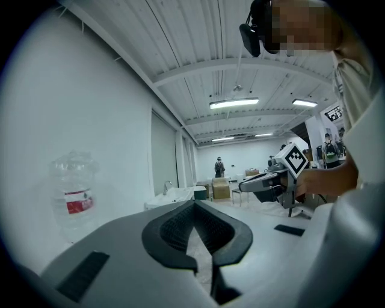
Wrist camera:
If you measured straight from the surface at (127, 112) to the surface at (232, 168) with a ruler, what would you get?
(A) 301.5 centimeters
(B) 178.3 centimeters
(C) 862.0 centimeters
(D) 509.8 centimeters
D
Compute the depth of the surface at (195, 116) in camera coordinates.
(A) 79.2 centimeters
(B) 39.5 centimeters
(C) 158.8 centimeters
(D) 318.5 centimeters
D
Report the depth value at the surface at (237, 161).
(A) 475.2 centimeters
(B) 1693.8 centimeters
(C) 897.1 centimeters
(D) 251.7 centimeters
A
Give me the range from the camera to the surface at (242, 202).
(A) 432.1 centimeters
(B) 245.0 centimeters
B
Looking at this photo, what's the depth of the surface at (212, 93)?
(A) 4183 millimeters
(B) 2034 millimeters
B
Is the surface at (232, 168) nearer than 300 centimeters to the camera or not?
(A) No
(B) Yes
A
